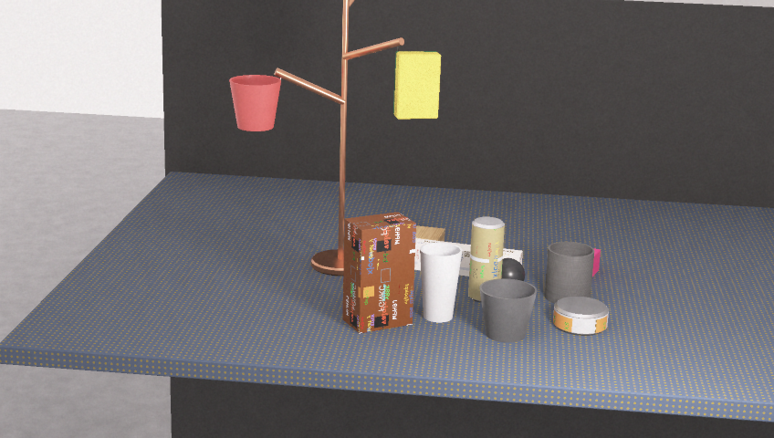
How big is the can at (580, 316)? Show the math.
Actual size ≈ 8.3 cm
Edges: (553, 316), (607, 316)
Size in the image = 607 - 553 = 54 px
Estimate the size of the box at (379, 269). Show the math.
Actual size ≈ 17.8 cm
Edges: (378, 330), (380, 215)
Size in the image = √((380 - 378)² + (330 - 215)²) = 115 px
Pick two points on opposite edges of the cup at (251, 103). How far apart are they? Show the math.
Actual size ≈ 7.0 cm
Edges: (234, 103), (277, 103)
Size in the image = 277 - 234 = 43 px
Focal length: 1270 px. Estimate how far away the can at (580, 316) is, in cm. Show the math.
Distance = focal length · actual size / size in the image = 1270 · 8.3 / 54 = 195.2 cm
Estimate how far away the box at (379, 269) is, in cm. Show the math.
Distance = focal length · actual size / size in the image = 1270 · 17.8 / 115 = 196.6 cm
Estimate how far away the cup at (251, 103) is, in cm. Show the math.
Distance = focal length · actual size / size in the image = 1270 · 7.0 / 43 = 206.7 cm
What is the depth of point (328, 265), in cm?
218.9
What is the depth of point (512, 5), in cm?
256.8
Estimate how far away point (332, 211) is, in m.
2.524
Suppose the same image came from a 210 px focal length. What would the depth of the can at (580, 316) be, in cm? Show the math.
Distance = focal length · actual size / size in the image = 210 · 8.3 / 54 = 32.3 cm
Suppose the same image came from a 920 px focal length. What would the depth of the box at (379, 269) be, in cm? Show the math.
Distance = focal length · actual size / size in the image = 920 · 17.8 / 115 = 142.4 cm
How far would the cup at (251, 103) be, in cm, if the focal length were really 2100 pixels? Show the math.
Distance = focal length · actual size / size in the image = 2100 · 7.0 / 43 = 341.9 cm
